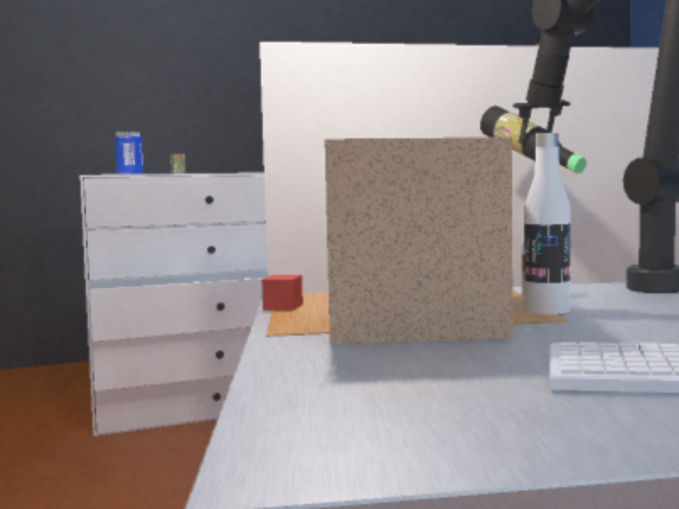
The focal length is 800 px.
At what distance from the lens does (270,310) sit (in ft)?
3.661

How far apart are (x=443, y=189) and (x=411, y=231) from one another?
57 mm

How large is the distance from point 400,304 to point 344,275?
0.221ft

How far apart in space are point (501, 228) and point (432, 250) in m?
0.079

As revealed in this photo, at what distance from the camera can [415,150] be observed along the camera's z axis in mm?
855

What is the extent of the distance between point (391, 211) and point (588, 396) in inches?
12.31

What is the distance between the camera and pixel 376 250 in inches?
34.19

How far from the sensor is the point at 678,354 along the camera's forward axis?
698mm

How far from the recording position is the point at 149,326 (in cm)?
258.1

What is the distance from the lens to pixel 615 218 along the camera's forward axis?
1618 millimetres

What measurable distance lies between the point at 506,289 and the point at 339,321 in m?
0.184

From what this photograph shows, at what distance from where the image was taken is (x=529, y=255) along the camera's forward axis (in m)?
1.012

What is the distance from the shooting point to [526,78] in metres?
1.583

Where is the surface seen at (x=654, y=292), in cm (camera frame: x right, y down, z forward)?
(46.6, 5.7, 114.4)

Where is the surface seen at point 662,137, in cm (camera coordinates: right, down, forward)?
(47.3, -17.2, 112.6)

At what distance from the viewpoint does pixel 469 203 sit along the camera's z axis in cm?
85.7

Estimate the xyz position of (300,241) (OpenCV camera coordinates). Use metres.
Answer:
(-0.073, -0.025, 1.600)
